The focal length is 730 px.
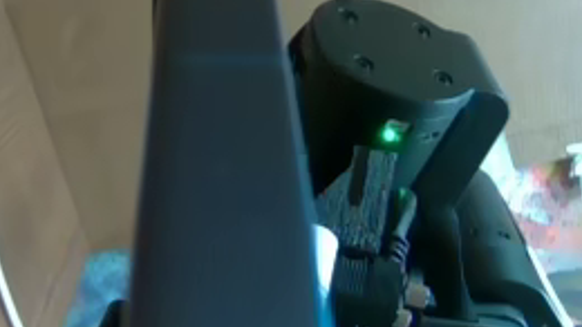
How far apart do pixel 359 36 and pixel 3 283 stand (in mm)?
550

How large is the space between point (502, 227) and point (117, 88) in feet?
2.324

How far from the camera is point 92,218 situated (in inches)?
39.47

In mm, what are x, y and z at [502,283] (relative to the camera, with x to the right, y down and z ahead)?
(79, 46, 294)

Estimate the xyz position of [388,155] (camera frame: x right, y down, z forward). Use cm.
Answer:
(3.0, -0.2, 24.6)

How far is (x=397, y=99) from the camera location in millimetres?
233

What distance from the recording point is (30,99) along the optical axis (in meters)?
0.901

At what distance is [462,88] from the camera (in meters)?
0.245

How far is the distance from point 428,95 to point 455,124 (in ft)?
0.077

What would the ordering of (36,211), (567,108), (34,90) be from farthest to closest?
(567,108)
(34,90)
(36,211)

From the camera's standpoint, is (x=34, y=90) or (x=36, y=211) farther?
(x=34, y=90)

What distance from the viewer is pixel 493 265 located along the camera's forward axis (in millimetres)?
296

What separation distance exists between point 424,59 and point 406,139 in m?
0.028

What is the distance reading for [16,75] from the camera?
2.844ft

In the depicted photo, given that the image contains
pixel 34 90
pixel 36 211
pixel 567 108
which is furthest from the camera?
pixel 567 108

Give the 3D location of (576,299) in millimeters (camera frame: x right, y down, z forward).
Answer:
(415, 202, 1150)

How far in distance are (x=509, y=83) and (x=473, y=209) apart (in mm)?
724

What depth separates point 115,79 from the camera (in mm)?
930

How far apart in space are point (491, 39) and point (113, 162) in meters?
0.511

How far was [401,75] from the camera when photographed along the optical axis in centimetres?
24.0

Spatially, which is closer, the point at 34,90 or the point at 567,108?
the point at 34,90

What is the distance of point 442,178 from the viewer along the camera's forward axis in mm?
271
